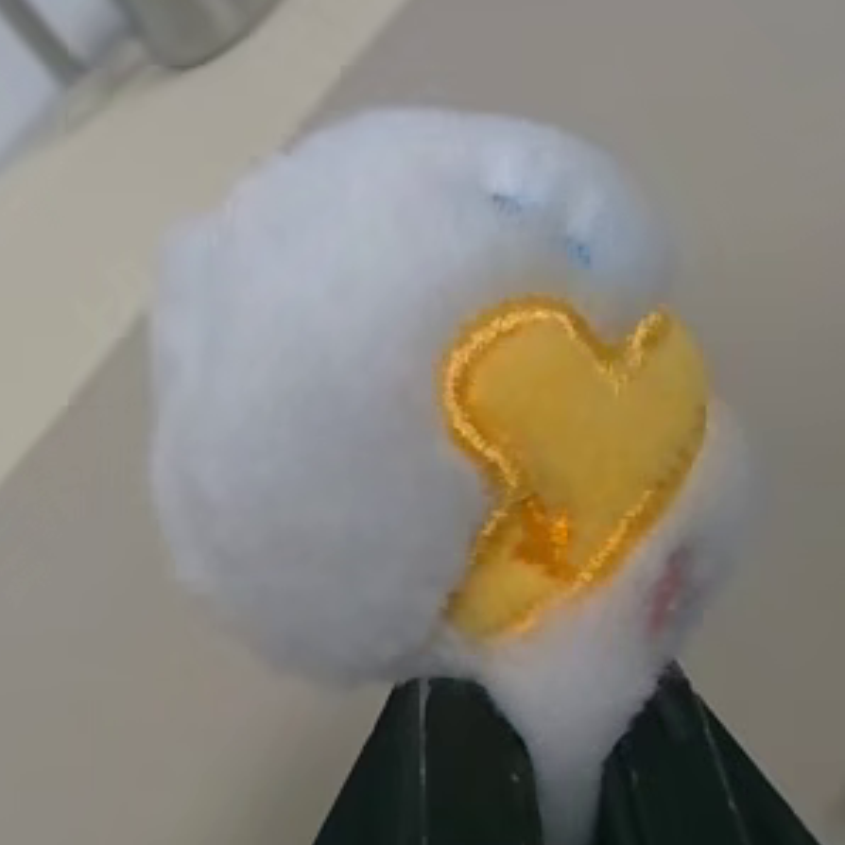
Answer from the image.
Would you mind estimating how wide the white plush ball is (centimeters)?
around 4.7 cm
